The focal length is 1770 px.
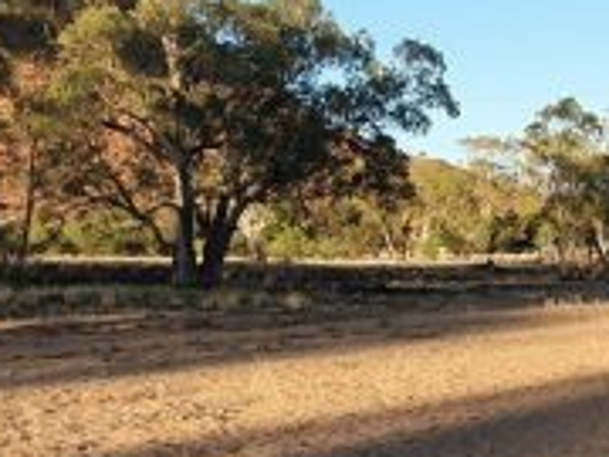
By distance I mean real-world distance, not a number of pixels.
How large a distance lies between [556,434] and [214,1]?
97.1ft

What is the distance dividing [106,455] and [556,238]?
7077 cm

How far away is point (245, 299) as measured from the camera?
32.9 metres

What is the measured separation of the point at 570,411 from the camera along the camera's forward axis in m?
11.6

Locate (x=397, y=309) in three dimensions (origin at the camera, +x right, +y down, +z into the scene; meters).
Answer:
(1.57, 1.37, 30.25)

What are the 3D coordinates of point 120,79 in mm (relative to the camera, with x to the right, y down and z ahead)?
(-4079, -3294, 38893)

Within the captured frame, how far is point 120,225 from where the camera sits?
226ft

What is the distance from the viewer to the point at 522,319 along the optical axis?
25482 millimetres

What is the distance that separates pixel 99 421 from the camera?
10.8 m

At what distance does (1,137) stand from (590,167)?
98.7 ft

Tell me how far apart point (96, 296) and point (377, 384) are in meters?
19.1

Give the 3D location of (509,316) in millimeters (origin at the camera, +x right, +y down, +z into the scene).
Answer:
(3065, 1309, 26718)

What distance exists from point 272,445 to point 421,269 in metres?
54.1

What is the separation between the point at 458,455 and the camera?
30.6 feet

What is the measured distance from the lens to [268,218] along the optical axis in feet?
246

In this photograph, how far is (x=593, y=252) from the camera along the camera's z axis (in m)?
76.2

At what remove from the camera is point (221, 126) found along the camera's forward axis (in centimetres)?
3954
